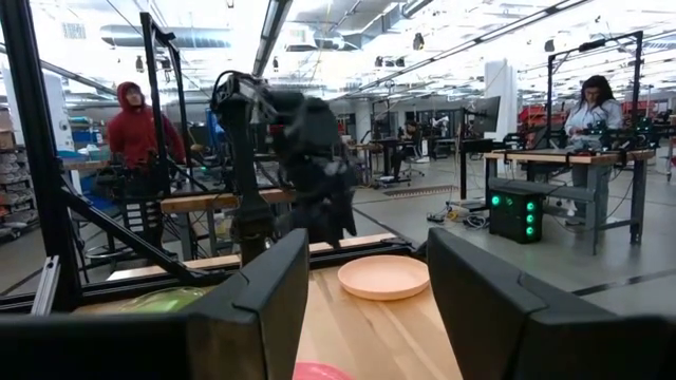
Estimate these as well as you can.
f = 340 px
Judging from the image, how far is the point at (107, 59) from the point at (282, 247)? In meters, please. Answer: 5.70
Camera-to-peach plate range? In meters, please. Answer: 0.71
what depth is the point at (600, 90) at
In meters, please. Answer: 2.97
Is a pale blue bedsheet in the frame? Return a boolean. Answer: false
